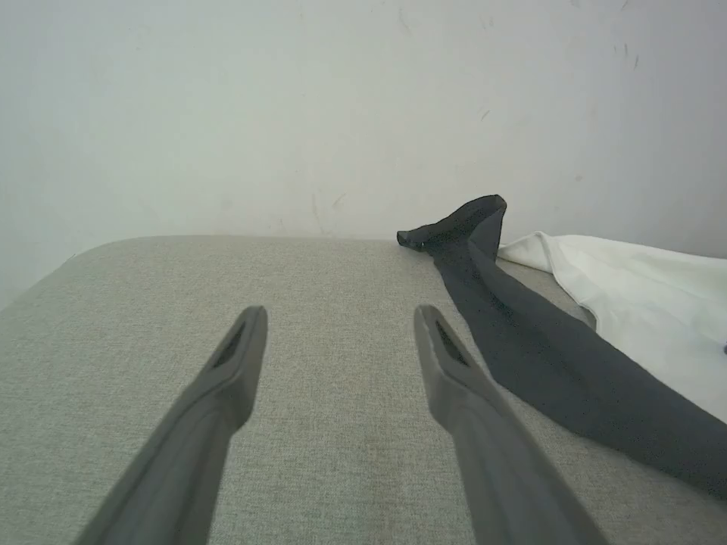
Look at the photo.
Would you say point 105,401 or point 325,305 is farther from the camera? Answer in JSON. -> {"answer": "point 325,305"}
Estimate the camera's range to point 648,235. In inches, please. Answer in JSON. -> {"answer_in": 23.6}
Which is nearer to the camera, would you say: point 343,132 or point 591,446? Answer in JSON. -> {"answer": "point 591,446"}
For this photo, is point 92,312 or point 27,354 closer to the camera? Answer in JSON. -> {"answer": "point 27,354"}
What is the true 3D distance from point 648,235 to point 27,354, in inches? Answer in JSON. -> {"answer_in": 31.3}
